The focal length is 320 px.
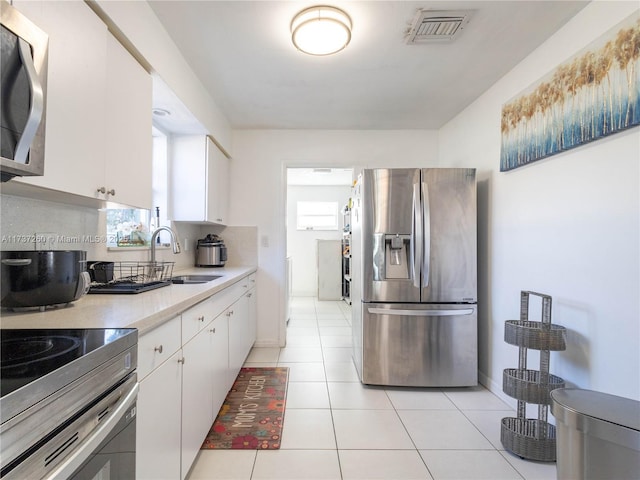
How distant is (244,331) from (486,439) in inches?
77.5

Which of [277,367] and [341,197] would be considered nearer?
[277,367]

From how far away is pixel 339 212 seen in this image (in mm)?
7215

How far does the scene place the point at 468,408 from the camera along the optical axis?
2.30m

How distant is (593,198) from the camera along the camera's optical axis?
165cm

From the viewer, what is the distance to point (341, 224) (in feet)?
23.7

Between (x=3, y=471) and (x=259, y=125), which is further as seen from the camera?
(x=259, y=125)

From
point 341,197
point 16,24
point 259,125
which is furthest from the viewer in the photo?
point 341,197

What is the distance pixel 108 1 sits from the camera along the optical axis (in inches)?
52.3

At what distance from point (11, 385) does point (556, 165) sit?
2.48 m

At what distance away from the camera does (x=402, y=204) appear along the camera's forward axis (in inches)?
101

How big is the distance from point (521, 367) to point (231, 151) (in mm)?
3299

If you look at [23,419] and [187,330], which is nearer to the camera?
[23,419]

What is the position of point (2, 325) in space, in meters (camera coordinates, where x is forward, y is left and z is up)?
(0.94, 0.94, -0.25)

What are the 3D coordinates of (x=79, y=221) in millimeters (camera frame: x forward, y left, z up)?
(1581, 1196, 92)

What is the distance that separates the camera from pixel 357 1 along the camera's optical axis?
167 cm

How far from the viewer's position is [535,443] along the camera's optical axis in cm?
171

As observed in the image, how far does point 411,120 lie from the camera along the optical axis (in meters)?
3.37

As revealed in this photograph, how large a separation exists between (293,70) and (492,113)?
64.6 inches

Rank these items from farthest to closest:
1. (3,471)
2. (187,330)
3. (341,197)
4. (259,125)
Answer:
(341,197), (259,125), (187,330), (3,471)

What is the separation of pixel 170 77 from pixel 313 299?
5300 mm

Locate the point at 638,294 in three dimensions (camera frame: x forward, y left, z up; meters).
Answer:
(1.42, -1.43, -0.24)

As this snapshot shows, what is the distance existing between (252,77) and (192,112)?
1.77 feet
